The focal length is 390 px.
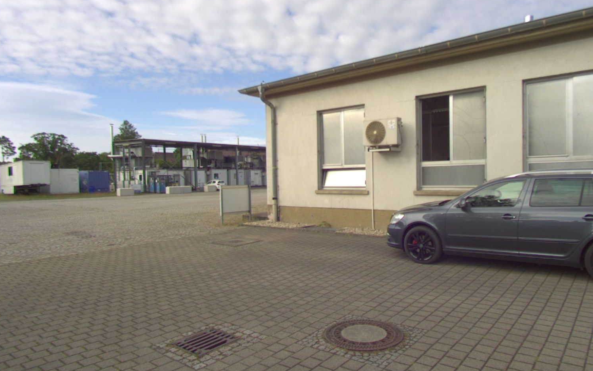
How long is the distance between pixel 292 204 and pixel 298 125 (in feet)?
7.65

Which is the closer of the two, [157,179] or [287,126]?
[287,126]

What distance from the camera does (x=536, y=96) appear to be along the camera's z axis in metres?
7.86

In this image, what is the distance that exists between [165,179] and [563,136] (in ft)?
172

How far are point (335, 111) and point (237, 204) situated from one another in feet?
15.8

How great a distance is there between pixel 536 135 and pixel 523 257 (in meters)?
3.49

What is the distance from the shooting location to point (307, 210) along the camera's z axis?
461 inches

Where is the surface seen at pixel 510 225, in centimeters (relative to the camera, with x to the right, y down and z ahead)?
(308, 56, 558)

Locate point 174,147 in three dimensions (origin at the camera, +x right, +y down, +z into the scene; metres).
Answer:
(-19.68, -5.99, 64.43)

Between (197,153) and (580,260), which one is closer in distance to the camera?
(580,260)

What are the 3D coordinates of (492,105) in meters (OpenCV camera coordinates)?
(4.19, -1.66, 8.27)

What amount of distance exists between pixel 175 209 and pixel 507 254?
19.8 meters

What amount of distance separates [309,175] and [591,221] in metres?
7.51

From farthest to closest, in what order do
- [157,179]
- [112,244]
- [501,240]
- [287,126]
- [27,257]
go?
[157,179] → [287,126] → [112,244] → [27,257] → [501,240]

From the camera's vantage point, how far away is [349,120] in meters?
10.9

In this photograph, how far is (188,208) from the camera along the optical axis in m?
23.2

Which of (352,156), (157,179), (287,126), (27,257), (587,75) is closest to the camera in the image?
(587,75)

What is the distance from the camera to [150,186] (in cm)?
5212

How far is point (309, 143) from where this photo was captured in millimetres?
11588

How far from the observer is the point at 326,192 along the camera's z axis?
36.7 feet

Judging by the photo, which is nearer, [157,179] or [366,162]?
[366,162]

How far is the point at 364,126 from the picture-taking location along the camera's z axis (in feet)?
34.1

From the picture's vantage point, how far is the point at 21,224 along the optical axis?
17792 mm
